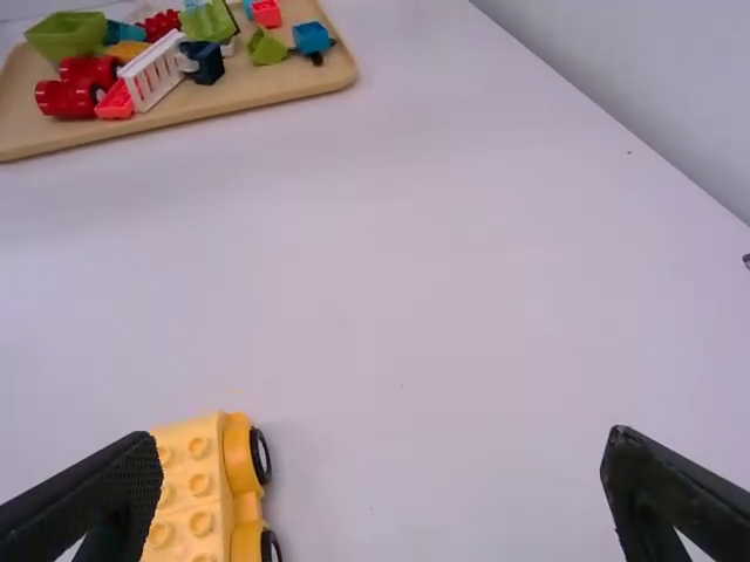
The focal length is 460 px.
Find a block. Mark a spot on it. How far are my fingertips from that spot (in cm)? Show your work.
Where the fingertips would meet: pixel (379, 454), depth ≈ 9.5 cm
Block: pixel (311, 35), depth ≈ 49.6 cm
Ahead = object depth - fingertip depth = 49.6 - 9.5 = 40.1 cm
Right of the fingertips ≈ -7.2 cm
Down from the fingertips ≈ -30.8 cm
Distance = sqrt(ahead^2 + right^2 + down^2) = sqrt(40.1^2 + (-7.2)^2 + (-30.8)^2) = 51.1 cm
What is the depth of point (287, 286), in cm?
31.0
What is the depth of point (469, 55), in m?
0.51
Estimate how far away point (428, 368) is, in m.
0.27
